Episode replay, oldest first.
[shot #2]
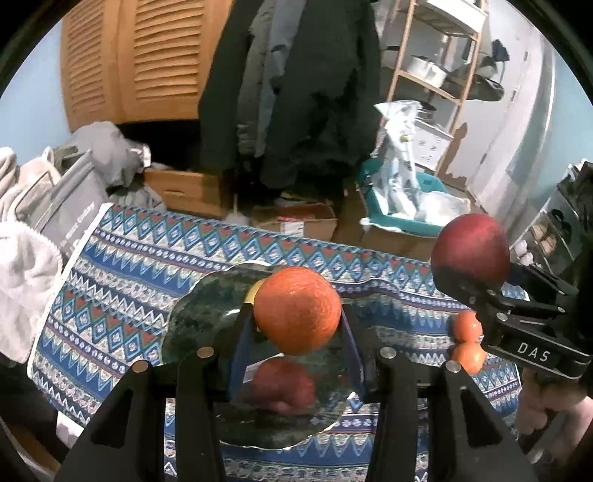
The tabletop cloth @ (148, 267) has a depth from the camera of 32cm.
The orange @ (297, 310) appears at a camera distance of 10cm.
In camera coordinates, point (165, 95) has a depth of 47cm.
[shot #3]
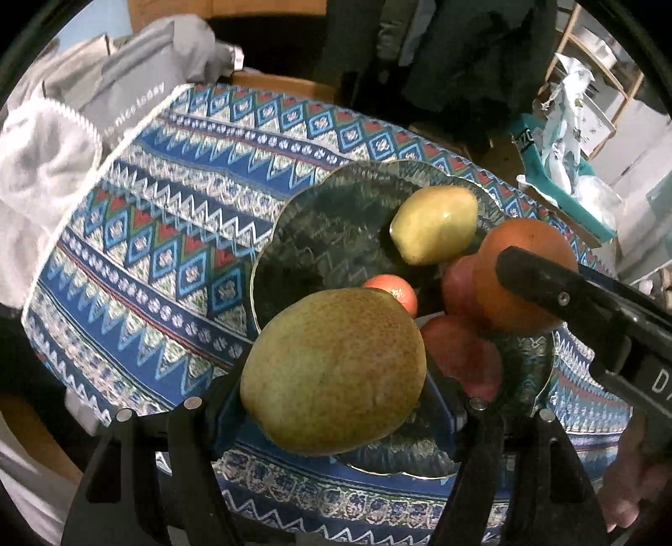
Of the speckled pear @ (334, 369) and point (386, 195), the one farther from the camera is point (386, 195).
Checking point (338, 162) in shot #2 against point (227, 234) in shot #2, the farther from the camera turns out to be point (338, 162) in shot #2.
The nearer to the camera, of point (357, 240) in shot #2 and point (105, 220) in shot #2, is point (105, 220) in shot #2.
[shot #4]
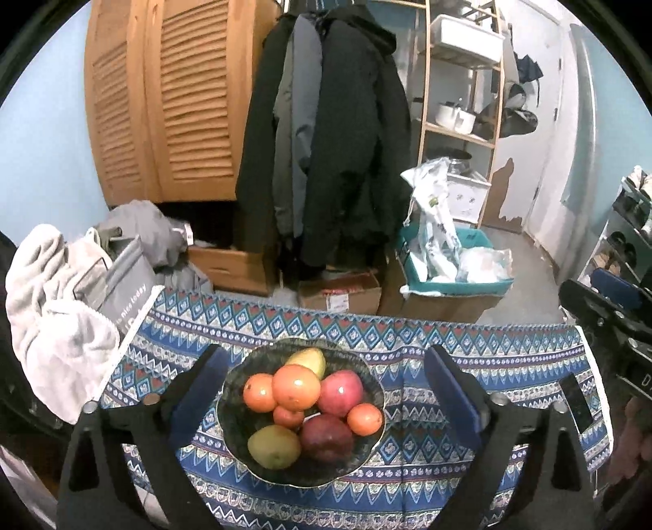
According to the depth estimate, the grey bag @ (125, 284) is 41cm from the camera.
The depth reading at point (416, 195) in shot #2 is 57cm.
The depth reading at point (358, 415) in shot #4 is 28cm.
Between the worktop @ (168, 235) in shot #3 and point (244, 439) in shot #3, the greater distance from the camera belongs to the worktop @ (168, 235) in shot #3.
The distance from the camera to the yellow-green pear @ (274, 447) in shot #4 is 25cm.
